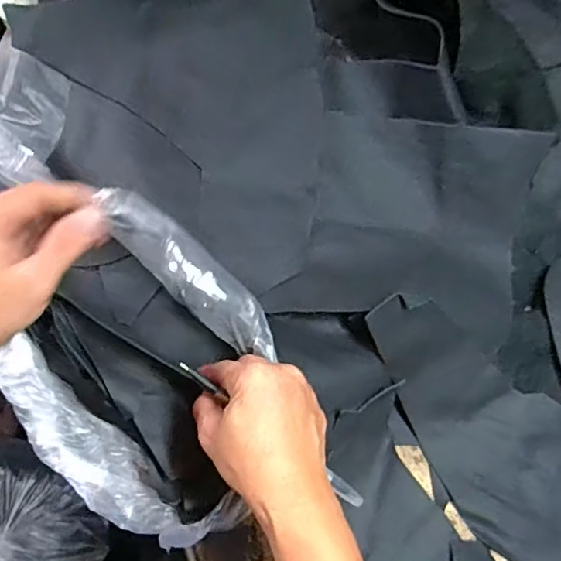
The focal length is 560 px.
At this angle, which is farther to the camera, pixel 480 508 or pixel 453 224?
pixel 453 224

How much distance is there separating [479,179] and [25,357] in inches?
15.22

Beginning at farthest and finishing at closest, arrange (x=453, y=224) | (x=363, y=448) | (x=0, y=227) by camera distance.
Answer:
(x=453, y=224)
(x=363, y=448)
(x=0, y=227)

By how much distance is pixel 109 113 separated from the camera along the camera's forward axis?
0.471 metres

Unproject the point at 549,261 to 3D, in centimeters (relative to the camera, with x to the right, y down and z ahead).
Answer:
(22.9, -0.8, 53.8)

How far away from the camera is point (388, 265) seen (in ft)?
1.529

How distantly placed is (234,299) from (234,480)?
4.47 inches

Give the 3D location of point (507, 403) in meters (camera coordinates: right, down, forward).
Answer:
(0.179, 0.104, 0.470)

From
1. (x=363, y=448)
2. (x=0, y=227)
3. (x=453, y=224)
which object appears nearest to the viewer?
(x=0, y=227)

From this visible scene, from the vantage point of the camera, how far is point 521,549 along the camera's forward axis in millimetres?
431

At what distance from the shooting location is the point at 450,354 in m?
0.445

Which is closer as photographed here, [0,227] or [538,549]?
[0,227]

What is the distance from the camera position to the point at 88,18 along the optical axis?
47.9cm

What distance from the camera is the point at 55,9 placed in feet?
1.572

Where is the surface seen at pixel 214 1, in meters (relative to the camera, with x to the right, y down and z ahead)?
(-0.056, -0.208, 0.479)

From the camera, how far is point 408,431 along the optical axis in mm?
454

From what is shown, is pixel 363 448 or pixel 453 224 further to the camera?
pixel 453 224

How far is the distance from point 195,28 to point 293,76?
0.086 m

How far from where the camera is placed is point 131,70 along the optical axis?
47.6 centimetres

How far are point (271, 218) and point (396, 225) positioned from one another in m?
0.105

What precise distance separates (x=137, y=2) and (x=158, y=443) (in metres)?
0.342

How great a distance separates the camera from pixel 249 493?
29.6cm

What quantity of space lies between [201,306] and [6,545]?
29.86 inches
